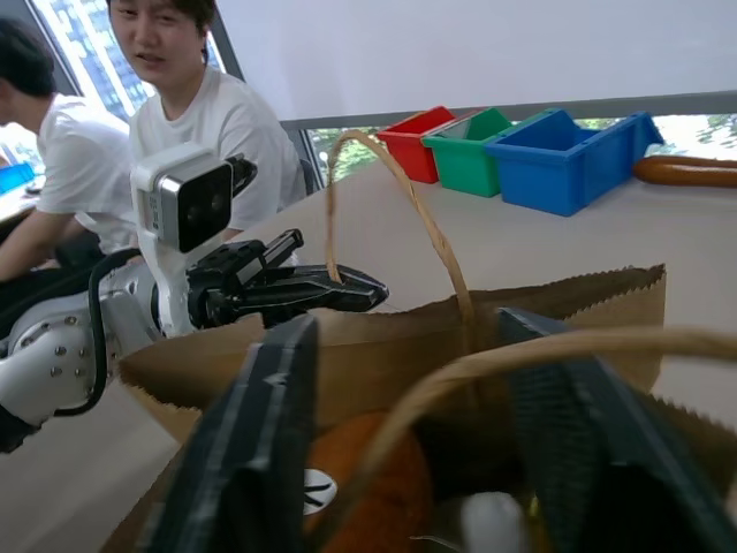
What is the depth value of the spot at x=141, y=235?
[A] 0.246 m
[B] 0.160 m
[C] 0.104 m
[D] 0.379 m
A
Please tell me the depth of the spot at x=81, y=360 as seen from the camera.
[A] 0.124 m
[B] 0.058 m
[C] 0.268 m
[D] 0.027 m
C
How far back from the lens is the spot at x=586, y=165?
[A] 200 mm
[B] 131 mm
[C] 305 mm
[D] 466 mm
D
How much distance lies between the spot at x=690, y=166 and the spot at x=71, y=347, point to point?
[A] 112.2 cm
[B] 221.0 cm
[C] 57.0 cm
C
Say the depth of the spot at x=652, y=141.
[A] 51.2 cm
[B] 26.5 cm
A
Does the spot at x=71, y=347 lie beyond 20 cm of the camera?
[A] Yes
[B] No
A
